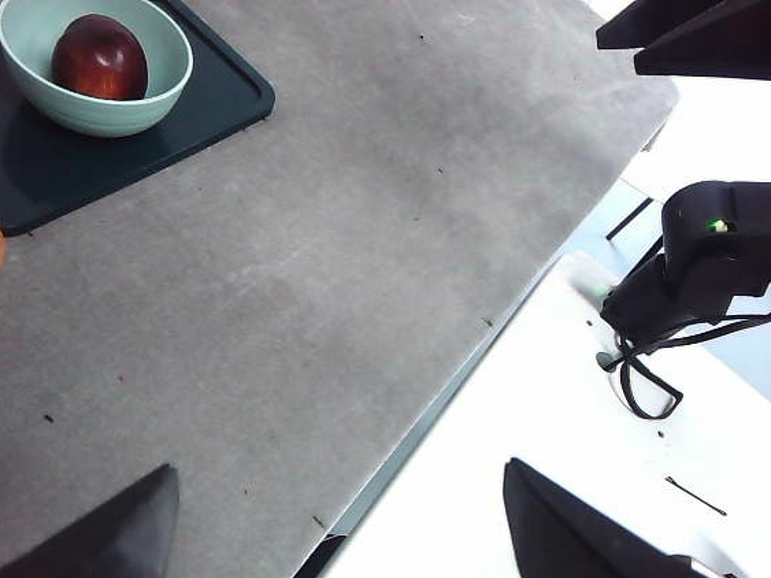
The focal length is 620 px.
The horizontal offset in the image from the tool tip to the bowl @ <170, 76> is 12.4 cm left.
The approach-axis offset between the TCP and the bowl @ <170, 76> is 37.7 cm.
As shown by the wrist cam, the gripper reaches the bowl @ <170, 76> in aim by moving up.
